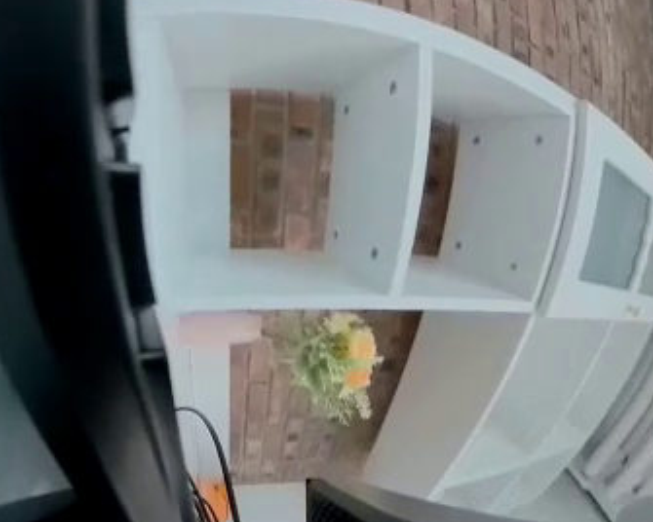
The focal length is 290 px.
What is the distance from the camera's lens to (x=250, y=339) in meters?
0.444

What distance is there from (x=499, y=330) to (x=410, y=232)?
11.37 inches

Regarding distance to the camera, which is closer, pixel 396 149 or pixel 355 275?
pixel 396 149

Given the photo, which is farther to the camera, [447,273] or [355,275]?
[447,273]

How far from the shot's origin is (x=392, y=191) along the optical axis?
330mm

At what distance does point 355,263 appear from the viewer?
40.2 cm

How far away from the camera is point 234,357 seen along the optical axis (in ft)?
2.140

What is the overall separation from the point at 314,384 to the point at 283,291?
0.161 m

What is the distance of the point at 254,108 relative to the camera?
0.526m

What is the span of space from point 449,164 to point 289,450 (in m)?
0.896

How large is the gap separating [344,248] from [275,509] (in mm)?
744

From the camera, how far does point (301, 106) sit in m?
0.552

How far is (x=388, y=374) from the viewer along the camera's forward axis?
32.13 inches

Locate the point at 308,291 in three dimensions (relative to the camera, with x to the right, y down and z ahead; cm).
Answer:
(-1.7, 3.1, 30.8)

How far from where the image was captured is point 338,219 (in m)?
0.469

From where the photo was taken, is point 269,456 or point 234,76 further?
point 269,456

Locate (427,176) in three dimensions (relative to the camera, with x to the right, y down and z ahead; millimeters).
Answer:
(216, -181, 663)
